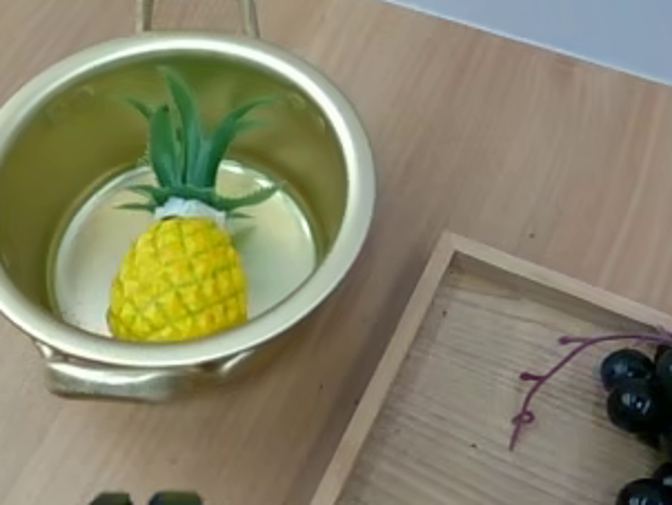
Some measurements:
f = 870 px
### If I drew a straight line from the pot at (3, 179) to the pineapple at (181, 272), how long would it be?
Approximately 9.0cm

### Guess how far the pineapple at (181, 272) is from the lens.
Approximately 32.7cm

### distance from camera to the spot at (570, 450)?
Approximately 35.1cm

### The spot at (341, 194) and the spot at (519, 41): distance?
Approximately 18.2cm

